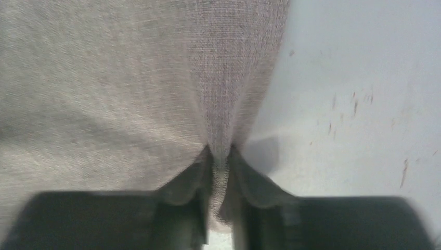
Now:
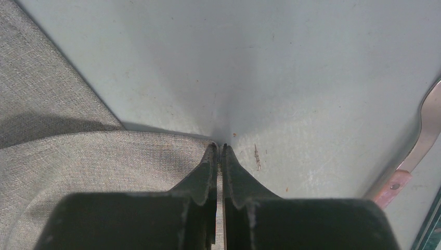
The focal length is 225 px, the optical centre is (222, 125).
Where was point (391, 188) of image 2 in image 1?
out of view
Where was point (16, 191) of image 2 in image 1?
out of view
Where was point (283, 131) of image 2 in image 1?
out of view
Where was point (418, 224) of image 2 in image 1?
out of view
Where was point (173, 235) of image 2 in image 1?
on the gripper
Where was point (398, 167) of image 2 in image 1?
out of view
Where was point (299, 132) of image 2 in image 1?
out of view
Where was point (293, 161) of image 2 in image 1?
out of view
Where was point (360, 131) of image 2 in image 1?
out of view
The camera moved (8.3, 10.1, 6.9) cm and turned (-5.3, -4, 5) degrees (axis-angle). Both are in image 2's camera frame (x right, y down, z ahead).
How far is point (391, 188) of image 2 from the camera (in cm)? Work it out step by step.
Match in image 1: out of view, so can't triangulate
Depth ≈ 15.4 cm
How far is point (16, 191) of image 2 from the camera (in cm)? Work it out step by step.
Match in image 1: out of view, so can't triangulate
Depth ≈ 16.1 cm
